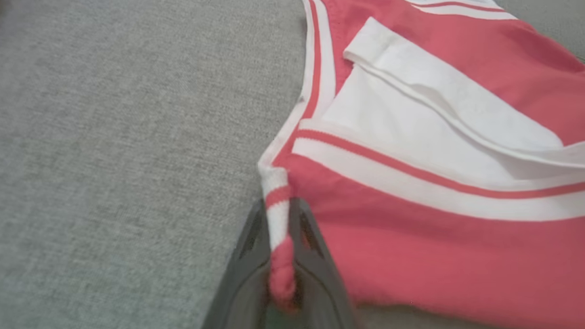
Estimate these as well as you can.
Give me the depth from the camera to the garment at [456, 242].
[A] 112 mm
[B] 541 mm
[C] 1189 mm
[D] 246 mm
A

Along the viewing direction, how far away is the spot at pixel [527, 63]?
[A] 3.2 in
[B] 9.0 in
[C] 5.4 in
B

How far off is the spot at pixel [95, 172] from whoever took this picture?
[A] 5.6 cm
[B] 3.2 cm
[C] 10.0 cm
C

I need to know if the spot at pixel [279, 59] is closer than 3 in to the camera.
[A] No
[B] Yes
A

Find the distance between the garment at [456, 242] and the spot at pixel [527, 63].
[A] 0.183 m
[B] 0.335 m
A

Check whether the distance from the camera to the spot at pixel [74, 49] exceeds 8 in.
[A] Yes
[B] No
B

